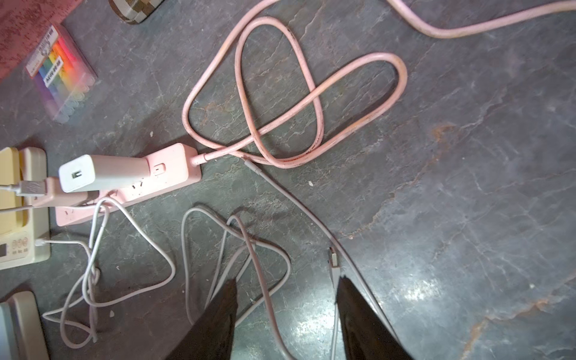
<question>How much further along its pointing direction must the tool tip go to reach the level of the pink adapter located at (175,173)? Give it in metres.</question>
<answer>0.15 m</answer>
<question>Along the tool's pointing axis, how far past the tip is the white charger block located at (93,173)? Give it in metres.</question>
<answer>0.11 m</answer>
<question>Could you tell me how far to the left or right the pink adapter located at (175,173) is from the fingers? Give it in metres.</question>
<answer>0.13 m to the left</answer>
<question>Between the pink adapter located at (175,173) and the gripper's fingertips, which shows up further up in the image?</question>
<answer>The pink adapter located at (175,173)</answer>
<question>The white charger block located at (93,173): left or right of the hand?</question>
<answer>Left</answer>
